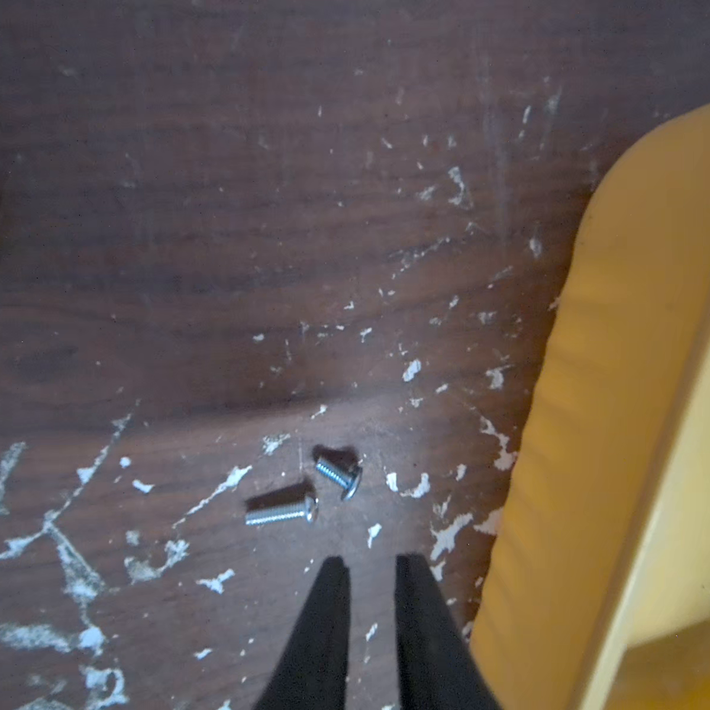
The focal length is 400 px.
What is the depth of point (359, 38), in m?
0.109
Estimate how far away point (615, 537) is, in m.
0.090
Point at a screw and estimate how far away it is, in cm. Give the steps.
Pixel: (305, 509)
Opposite edges: (249, 511), (316, 508)
Span in the image = sqrt((316 - 249)^2 + (511 - 508)^2) = 67 px
Physical span ≈ 2.2 cm
Distance = focal length * physical span / span in the image = 400 * 2.2 / 67 = 13.1 cm
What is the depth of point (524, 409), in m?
0.147
